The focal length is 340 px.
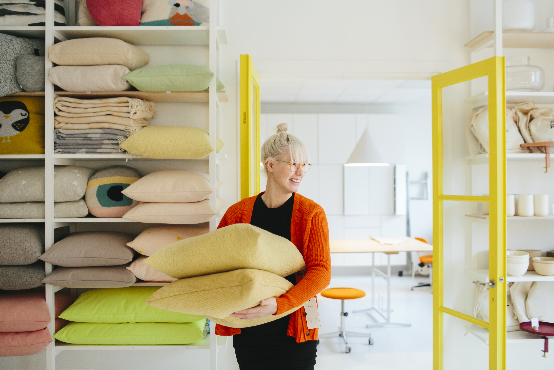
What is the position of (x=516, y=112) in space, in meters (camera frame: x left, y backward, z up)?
(-1.49, -2.13, 0.45)

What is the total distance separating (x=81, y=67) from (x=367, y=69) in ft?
5.51

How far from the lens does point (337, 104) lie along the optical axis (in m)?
5.96

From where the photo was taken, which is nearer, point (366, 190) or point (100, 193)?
point (100, 193)

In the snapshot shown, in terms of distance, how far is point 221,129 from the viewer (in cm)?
218

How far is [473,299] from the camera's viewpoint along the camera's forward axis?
2160 mm

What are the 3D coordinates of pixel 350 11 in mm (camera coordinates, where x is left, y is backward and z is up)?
(-471, -2195, 1116)

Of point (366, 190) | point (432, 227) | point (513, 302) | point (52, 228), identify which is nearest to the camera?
point (52, 228)

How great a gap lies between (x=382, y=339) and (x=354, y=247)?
3.09 ft

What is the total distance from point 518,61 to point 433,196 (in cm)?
96

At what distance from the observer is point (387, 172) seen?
17.9 feet

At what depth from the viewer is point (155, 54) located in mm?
2129

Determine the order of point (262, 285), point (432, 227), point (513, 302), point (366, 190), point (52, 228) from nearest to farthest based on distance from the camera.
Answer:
point (262, 285)
point (52, 228)
point (513, 302)
point (432, 227)
point (366, 190)

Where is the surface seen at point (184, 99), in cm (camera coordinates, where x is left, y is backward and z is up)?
(55, -203, 51)

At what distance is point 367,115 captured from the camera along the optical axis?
5.39 meters

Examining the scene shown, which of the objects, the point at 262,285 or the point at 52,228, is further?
the point at 52,228

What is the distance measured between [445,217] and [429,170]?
161 inches

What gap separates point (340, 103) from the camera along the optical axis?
5.94m

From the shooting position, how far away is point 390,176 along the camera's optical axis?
5.45 metres

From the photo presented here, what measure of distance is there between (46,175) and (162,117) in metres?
0.70

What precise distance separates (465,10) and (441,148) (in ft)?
3.04

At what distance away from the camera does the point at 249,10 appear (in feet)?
7.16

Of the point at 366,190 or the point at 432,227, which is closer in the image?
the point at 432,227
